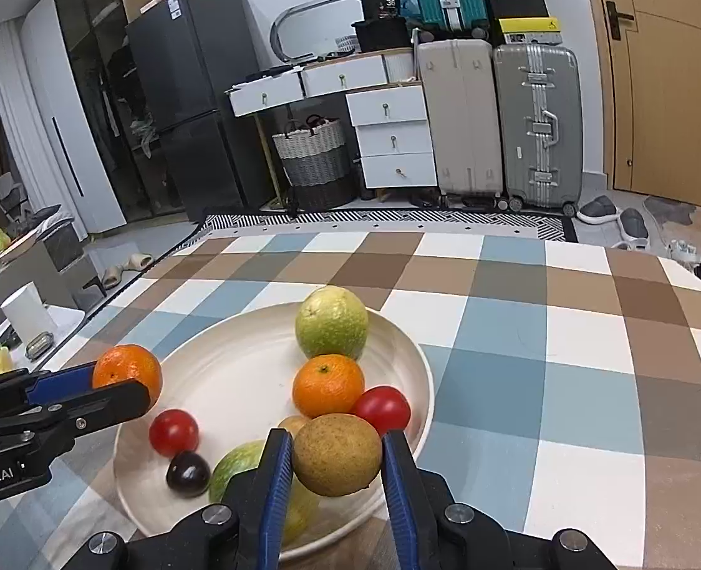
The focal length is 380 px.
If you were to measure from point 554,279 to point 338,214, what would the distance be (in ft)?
5.261

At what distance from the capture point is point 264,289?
1.239ft

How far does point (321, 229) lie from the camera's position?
1724 millimetres

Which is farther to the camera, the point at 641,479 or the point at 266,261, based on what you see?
the point at 266,261

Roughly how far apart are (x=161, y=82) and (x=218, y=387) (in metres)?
2.239

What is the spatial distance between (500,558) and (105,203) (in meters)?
3.443

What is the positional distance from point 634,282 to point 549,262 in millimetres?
86

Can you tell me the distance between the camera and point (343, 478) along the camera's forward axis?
10.1 cm

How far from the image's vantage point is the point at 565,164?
1.344 meters

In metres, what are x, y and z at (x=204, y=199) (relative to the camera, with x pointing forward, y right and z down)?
(2.210, -0.883, -0.550)

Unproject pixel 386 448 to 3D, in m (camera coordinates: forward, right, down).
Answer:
(0.107, 0.011, 0.048)

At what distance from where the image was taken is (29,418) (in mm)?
105

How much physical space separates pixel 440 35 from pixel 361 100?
1.540ft

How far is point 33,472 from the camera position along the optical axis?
3.49 inches

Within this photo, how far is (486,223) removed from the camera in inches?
58.78

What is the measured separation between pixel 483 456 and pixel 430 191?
167.8 cm

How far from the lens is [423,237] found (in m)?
0.410

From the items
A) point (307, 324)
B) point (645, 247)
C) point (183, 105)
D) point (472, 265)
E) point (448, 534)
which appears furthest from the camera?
point (183, 105)

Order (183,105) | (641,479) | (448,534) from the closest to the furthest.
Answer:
(448,534)
(641,479)
(183,105)

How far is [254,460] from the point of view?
0.139 meters

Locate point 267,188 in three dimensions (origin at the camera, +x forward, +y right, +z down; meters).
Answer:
(2.208, -0.483, -0.590)

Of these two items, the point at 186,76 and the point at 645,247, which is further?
the point at 186,76
